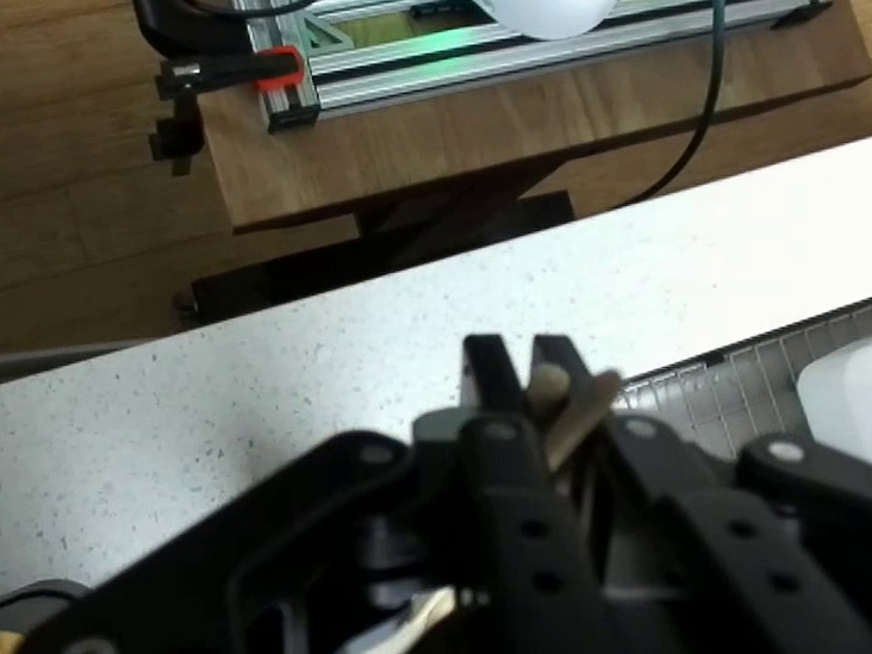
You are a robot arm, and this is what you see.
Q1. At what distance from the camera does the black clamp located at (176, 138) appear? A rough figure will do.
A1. 28 inches

